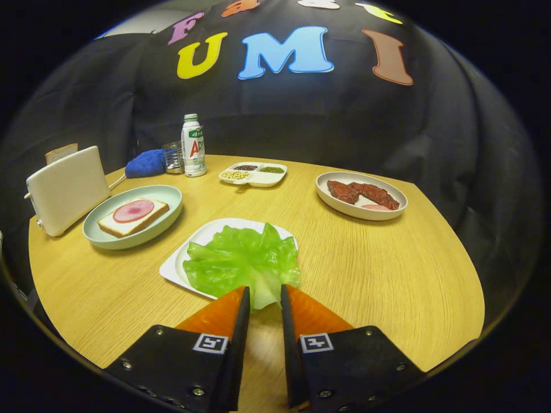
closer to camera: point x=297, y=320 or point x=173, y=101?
point x=297, y=320
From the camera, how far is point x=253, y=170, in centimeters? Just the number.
49.0
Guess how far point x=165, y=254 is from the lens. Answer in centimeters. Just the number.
21.4
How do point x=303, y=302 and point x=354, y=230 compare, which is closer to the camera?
point x=303, y=302
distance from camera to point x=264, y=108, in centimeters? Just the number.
58.4
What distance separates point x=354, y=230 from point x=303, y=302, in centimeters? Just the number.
20.5
